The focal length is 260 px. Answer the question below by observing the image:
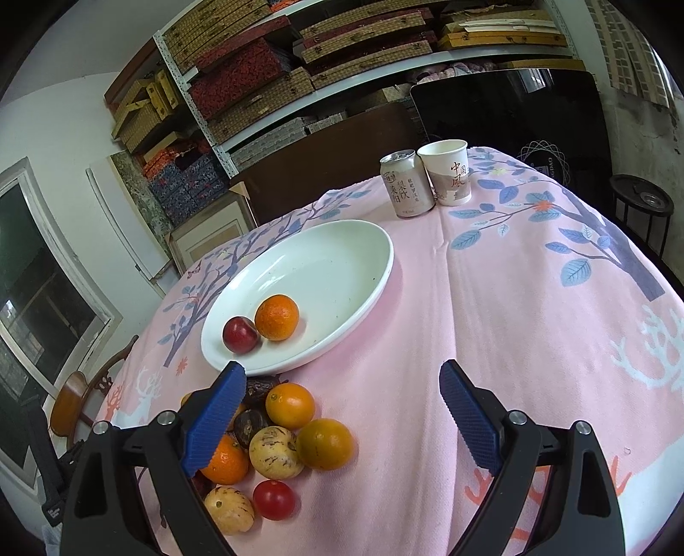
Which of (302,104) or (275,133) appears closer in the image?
(302,104)

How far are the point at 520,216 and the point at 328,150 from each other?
97.8 cm

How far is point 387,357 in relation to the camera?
21.0 cm

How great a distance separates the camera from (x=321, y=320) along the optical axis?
273 mm

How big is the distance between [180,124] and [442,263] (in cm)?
174.7

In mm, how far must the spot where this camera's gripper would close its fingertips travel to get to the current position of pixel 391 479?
86

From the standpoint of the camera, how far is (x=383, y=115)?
91.0 centimetres

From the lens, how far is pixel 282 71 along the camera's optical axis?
0.769 metres

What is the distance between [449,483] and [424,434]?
0.130ft

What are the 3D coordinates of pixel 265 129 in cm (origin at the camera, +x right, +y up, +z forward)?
(-38.3, 78.8, 106.8)

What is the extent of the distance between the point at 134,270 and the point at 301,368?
1486 mm

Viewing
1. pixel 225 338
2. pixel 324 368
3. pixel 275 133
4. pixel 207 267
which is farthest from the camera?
pixel 275 133

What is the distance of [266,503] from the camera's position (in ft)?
0.415

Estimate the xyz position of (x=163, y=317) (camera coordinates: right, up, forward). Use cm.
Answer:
(-40.8, -5.9, 49.5)

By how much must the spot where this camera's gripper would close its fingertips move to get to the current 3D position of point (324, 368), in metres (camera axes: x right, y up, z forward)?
(-0.018, -0.032, 0.102)

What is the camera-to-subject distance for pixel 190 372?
30.9 cm

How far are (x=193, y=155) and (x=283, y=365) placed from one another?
5.341 feet

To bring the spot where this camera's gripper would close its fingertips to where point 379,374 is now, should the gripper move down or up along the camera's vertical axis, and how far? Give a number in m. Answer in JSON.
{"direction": "down", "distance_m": 0.029}

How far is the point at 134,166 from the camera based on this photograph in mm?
1132

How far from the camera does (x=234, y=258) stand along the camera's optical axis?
55.2 centimetres

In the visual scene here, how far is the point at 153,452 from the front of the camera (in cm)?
4.8

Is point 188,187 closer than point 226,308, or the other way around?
point 226,308

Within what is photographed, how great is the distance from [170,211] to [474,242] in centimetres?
172.7

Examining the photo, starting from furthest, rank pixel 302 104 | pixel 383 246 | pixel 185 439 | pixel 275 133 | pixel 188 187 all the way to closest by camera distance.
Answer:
1. pixel 188 187
2. pixel 275 133
3. pixel 302 104
4. pixel 383 246
5. pixel 185 439

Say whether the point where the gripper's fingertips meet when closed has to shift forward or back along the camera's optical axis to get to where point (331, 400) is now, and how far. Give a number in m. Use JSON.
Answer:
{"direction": "forward", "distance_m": 0.072}

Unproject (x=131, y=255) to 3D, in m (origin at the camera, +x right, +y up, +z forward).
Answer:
(-1.214, 0.205, 1.139)
